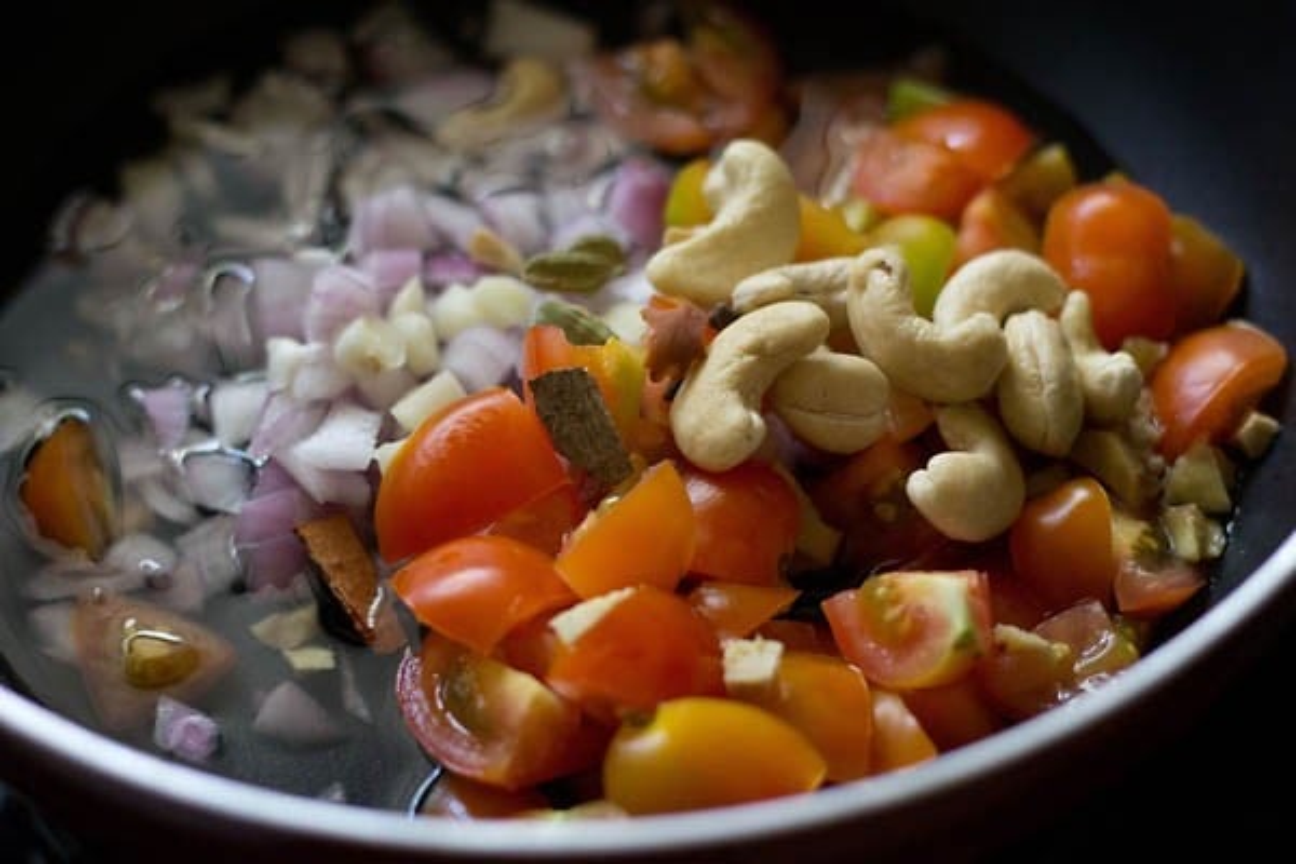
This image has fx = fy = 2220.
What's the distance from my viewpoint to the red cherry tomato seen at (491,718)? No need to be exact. 31 cm.
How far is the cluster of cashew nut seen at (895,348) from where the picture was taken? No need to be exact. 34 cm.
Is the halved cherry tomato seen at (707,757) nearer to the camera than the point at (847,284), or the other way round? The halved cherry tomato seen at (707,757).
